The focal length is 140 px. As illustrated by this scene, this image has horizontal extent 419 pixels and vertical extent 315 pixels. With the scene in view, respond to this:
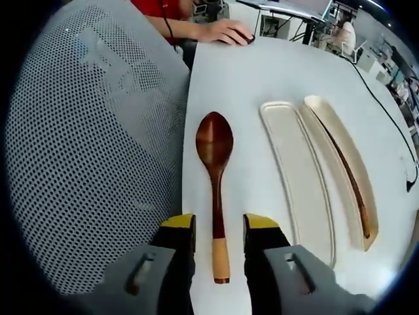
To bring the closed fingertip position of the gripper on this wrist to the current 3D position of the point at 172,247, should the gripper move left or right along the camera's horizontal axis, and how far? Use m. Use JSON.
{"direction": "left", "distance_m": 0.038}

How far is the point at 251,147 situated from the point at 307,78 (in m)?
0.20

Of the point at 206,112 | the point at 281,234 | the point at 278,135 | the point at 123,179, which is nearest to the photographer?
the point at 281,234

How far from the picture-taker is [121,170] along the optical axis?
0.11m

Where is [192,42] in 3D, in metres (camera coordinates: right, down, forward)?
(-0.071, -0.319, 0.301)

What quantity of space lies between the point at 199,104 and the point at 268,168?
0.12 m

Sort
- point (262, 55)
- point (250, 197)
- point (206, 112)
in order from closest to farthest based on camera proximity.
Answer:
point (250, 197) < point (206, 112) < point (262, 55)

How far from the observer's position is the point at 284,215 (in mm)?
119

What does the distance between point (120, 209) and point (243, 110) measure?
182 mm

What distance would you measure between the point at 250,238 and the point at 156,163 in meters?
0.12

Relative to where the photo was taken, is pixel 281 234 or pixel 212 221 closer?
pixel 281 234

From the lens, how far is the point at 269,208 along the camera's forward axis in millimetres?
123

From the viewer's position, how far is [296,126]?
158 mm

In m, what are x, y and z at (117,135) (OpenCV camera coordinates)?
(-0.093, -0.017, 0.106)

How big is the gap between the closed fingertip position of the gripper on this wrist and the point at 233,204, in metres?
0.008

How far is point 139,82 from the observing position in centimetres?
13.1

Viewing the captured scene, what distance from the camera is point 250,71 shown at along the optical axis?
213mm

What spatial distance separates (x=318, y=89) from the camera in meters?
0.19

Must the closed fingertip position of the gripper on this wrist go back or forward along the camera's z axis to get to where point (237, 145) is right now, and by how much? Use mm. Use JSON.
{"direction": "forward", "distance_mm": 27}

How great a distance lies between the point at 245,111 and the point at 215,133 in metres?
0.06

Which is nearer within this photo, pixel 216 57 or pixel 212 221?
pixel 212 221

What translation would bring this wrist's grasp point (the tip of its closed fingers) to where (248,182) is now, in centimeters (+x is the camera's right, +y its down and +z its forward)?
(2.1, -2.6, 0.9)

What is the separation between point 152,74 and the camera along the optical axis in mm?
150

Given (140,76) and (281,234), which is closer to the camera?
(281,234)

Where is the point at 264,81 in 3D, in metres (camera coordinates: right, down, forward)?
(0.079, -0.120, 0.199)

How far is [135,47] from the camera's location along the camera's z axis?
114 millimetres

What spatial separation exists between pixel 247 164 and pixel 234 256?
0.10 metres
